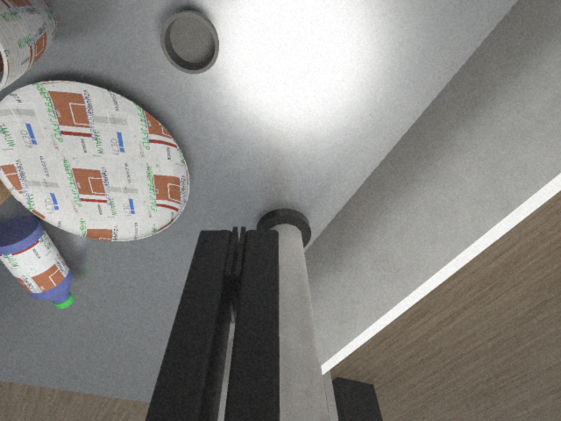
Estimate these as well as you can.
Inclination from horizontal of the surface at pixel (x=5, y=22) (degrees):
88
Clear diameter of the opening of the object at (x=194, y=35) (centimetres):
5.2
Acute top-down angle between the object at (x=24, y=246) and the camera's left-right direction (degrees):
88
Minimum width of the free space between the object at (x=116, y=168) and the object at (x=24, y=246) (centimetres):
1.1
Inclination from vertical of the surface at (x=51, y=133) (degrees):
90
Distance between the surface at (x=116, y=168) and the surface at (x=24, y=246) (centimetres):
17.4
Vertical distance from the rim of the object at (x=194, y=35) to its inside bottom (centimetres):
2.0
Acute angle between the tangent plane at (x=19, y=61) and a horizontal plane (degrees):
88
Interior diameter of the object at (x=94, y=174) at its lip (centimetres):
24.8
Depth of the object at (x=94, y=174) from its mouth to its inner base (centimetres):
1.6
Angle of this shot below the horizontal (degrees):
50
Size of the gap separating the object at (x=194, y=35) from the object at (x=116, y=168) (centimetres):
6.9
